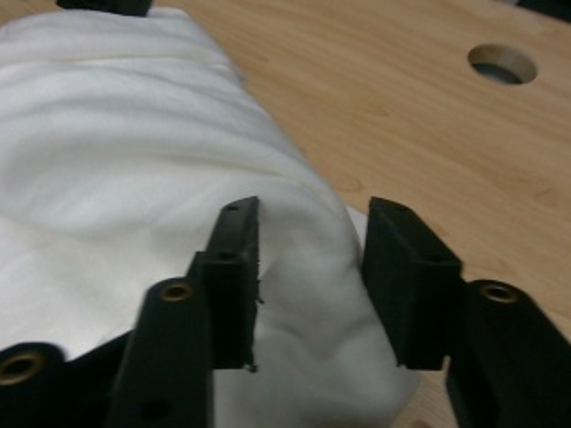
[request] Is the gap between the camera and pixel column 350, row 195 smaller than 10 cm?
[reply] no
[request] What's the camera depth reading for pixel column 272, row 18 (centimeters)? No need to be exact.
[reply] 32 cm
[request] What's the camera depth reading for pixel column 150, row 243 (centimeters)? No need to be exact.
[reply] 13 cm
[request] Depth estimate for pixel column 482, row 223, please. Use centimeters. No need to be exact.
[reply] 21 cm
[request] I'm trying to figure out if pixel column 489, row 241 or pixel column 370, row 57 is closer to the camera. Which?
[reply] pixel column 489, row 241
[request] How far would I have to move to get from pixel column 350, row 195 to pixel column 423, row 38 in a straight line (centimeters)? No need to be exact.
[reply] 17 cm
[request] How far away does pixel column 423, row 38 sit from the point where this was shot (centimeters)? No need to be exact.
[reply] 31 cm
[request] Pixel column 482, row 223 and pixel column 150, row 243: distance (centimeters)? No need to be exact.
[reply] 17 cm
